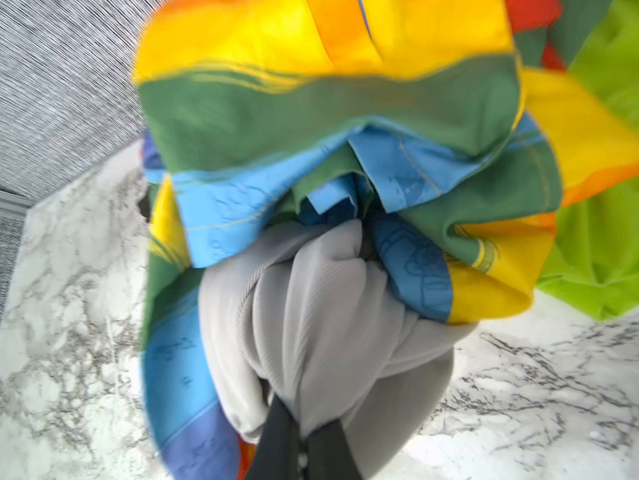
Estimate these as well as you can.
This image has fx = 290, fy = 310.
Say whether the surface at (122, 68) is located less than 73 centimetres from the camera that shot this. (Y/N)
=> Y.
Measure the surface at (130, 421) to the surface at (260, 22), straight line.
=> 39.5 centimetres.
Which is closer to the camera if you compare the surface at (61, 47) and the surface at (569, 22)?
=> The surface at (569, 22).
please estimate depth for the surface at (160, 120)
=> 14.2 centimetres.
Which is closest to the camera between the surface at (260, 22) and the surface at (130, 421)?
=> The surface at (260, 22).
